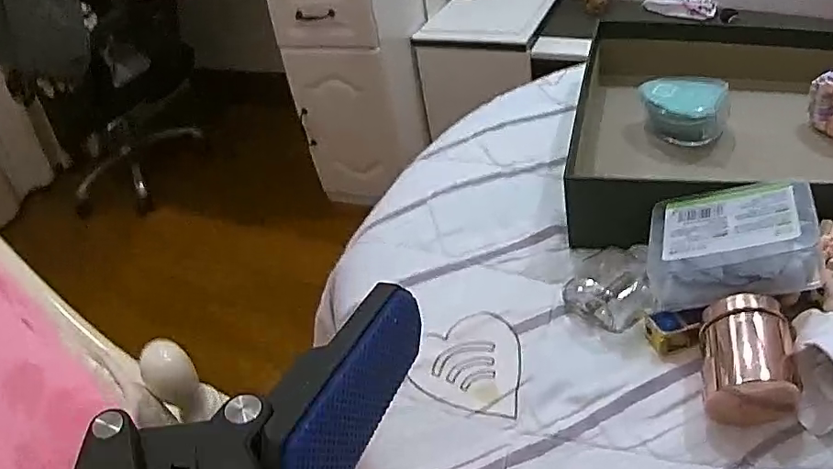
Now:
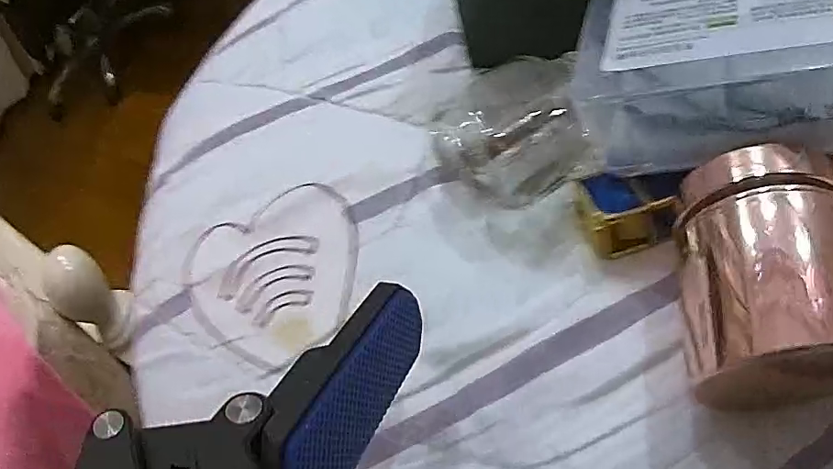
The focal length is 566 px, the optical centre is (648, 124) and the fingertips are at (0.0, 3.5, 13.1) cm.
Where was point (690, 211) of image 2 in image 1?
[705, 326]
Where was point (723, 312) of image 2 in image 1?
[719, 371]
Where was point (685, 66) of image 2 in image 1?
[703, 257]
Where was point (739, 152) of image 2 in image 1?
[730, 297]
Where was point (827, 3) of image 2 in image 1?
[772, 222]
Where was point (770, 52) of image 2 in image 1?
[743, 249]
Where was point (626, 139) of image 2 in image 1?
[672, 293]
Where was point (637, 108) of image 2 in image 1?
[679, 278]
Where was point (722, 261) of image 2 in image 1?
[720, 347]
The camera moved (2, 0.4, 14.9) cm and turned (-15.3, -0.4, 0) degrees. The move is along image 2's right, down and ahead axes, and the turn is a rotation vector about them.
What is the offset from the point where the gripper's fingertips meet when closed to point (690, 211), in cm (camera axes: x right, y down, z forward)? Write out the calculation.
Same point in image 1: (705, 326)
Lens distortion: too large to triangulate
Depth ≈ 13.0 cm
Right of the camera = (x - centre x) · depth / focal length = (690 - 648) · 13.0 / 566 = 1.0 cm
Down from the camera = (y - centre y) · depth / focal length = (211 - 124) · 13.0 / 566 = 2.0 cm
From the fingertips = (right, down, depth) - fingertips = (1.0, 2.0, 13.0) - (0.0, 3.5, 13.1) = (1.0, -1.5, -0.1) cm
Between the fingers? maybe
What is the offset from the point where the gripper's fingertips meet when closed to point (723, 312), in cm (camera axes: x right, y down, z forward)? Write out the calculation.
Same point in image 1: (719, 371)
Lens distortion: too large to triangulate
Depth ≈ 11.1 cm
Right of the camera ≈ 1.5 cm
Down from the camera ≈ 3.9 cm
From the fingertips = (right, down, depth) - fingertips = (1.5, 3.9, 11.1) - (0.0, 3.5, 13.1) = (1.5, 0.4, -2.0) cm
Between the fingers? yes
